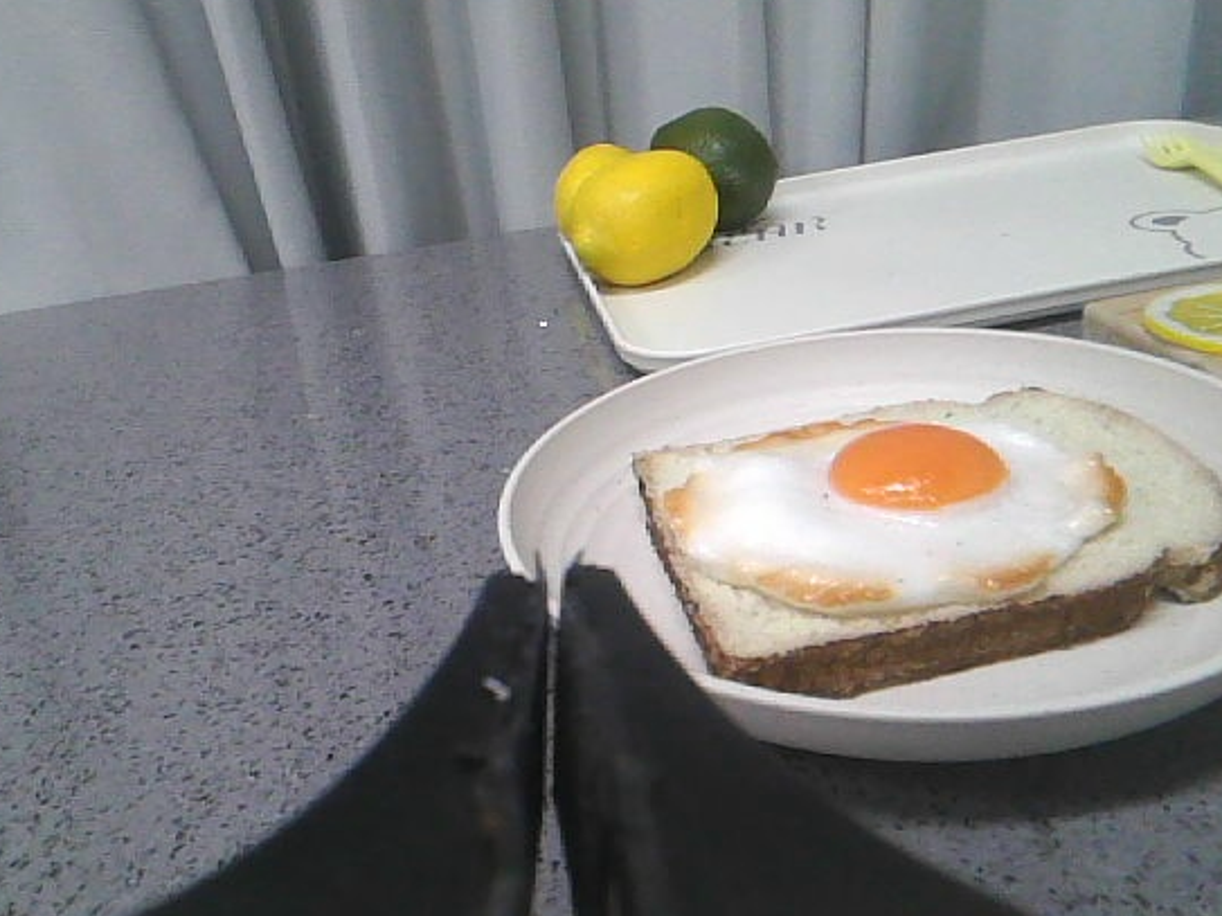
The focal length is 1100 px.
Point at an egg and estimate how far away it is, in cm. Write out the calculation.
Position in the image: (905, 509)
Edges: (672, 526), (1122, 507)
Span in the image = √((1122 - 672)² + (526 - 507)²) = 450 px
Physical span ≈ 10.4 cm
Depth = focal length × physical span / span in the image = 1100 × 10.4 / 450 = 25.4 cm
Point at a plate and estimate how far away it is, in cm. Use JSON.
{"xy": [565, 487], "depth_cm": 32.6}
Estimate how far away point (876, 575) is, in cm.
24.3
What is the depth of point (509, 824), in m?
0.072
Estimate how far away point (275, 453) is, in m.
0.425
